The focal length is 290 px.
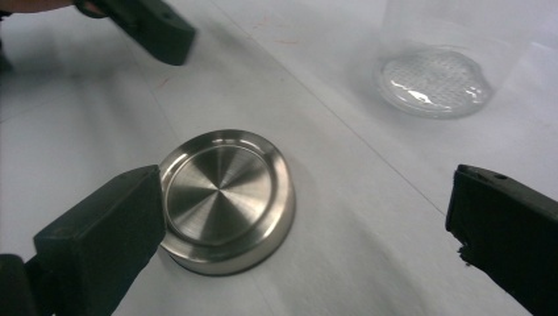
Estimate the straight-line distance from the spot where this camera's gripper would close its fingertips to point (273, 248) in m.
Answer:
0.042

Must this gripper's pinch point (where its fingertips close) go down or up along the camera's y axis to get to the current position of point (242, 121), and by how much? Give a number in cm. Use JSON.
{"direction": "up", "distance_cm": 3.0}

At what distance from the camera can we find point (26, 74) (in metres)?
0.242

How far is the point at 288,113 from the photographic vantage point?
18.7cm

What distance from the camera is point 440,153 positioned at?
6.26 inches

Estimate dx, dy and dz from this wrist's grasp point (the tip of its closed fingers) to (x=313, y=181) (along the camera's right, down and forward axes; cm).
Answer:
(1.1, 0.6, 4.5)

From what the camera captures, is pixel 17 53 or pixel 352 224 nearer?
pixel 352 224

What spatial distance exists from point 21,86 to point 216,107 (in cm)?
17.3

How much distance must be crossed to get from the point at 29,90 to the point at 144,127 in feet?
0.393

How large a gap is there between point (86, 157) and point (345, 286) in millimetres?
174

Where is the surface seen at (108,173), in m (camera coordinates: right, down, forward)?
(-0.104, 0.009, 0.174)

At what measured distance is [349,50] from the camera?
0.219m

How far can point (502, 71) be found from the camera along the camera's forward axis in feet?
0.623

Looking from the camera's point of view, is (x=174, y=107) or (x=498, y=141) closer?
(x=498, y=141)

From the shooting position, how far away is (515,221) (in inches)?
2.53

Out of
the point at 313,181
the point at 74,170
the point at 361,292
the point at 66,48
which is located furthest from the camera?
the point at 66,48

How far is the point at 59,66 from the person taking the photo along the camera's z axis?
244 millimetres

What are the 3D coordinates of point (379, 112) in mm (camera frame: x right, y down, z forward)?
(64, -28, 181)

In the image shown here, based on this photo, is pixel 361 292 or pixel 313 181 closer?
pixel 361 292

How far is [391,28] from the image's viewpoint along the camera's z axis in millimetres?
230

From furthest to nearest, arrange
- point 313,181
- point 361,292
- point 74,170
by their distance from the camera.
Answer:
point 74,170
point 313,181
point 361,292

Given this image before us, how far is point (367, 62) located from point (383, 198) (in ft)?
0.362

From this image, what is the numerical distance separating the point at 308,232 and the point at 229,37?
0.601 ft

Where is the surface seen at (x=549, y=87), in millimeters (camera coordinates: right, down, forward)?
(170, -44, 178)

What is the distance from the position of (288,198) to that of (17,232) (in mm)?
151

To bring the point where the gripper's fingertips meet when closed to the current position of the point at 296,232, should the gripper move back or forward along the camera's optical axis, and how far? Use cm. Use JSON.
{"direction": "forward", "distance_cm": 2.9}

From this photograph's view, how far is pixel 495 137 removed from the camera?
0.161 meters
